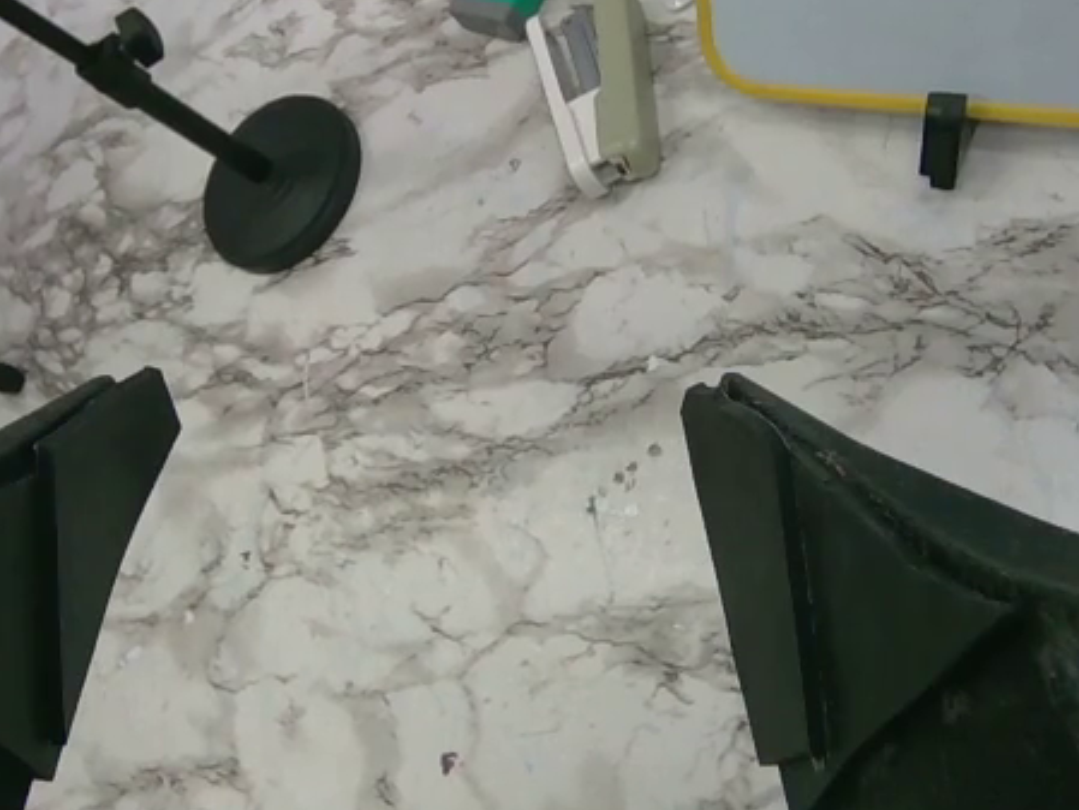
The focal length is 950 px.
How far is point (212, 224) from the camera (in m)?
0.569
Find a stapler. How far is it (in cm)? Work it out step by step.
Pixel: (592, 61)
Edges: (550, 103), (651, 74)
Span in pixels = √((651 - 550)² + (103 - 74)²) = 105 px
Real span ≈ 4.9 cm
Depth = focal length · real span / span in pixels = 950 · 4.9 / 105 = 44.3 cm
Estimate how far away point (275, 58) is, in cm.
61.9
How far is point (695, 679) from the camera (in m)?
0.350
